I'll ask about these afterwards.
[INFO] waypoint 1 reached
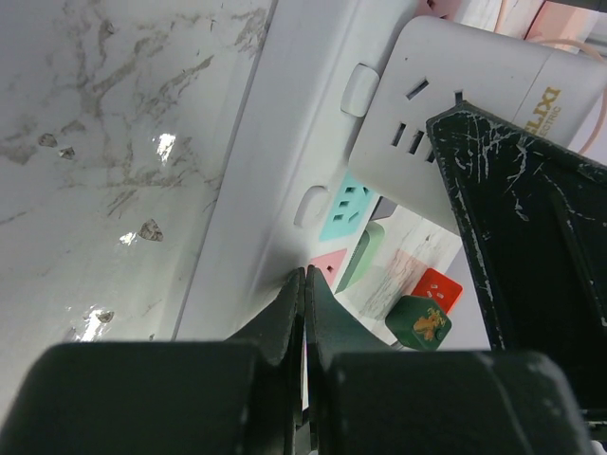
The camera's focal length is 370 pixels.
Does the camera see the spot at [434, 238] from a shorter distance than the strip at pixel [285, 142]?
No

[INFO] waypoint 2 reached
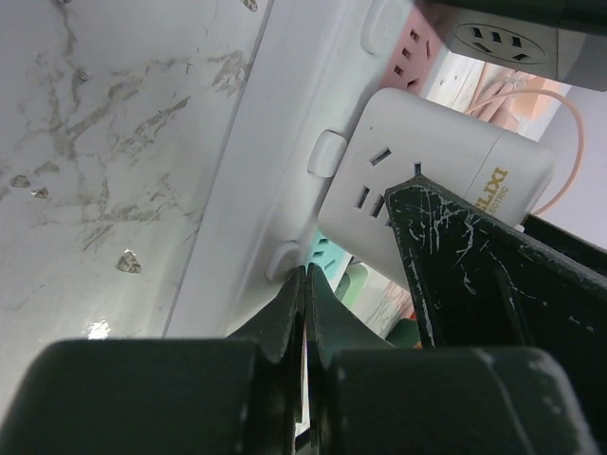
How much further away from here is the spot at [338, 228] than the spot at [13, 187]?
4.4 centimeters

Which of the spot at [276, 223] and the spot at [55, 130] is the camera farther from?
The spot at [276, 223]

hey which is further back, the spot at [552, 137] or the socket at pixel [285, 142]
The spot at [552, 137]

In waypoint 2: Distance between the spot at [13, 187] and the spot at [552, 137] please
90.2 centimeters

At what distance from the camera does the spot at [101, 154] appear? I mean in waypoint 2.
9.9 centimeters

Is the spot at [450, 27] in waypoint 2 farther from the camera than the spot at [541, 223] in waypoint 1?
Yes

